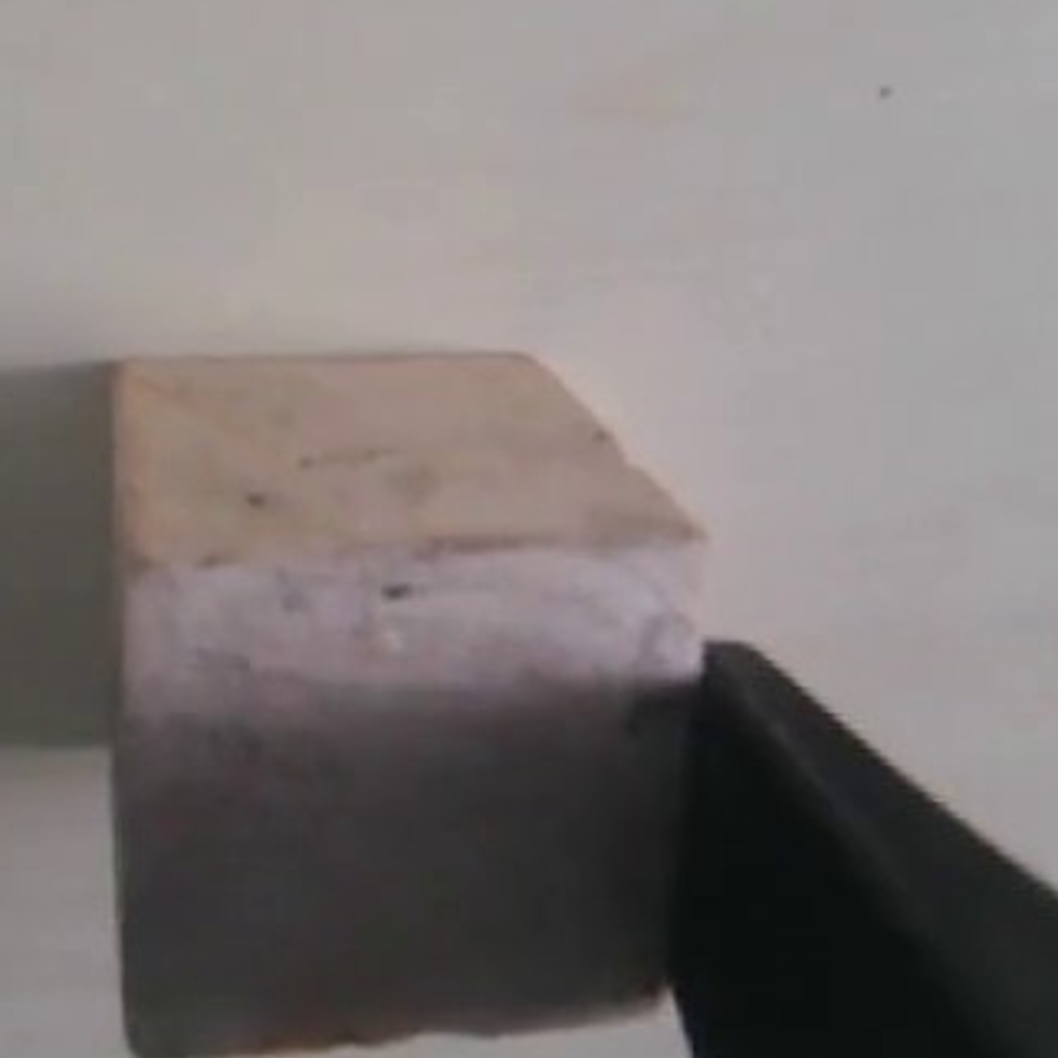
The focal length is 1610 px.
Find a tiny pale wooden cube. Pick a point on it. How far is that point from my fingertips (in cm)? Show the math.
Where the fingertips would meet: at (318, 755), depth ≈ 12.0 cm
Tiny pale wooden cube: at (415, 645), depth ≈ 10.8 cm
Ahead = object depth - fingertip depth = 10.8 - 12.0 = -1.2 cm
Right of the fingertips ≈ 0.6 cm
Down from the fingertips ≈ -1.0 cm
Total distance = sqrt(ahead^2 + right^2 + down^2) = sqrt((-1.2)^2 + 0.6^2 + (-1.0)^2) = 1.7 cm
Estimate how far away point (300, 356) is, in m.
0.14
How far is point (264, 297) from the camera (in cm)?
14.2
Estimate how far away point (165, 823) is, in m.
0.11
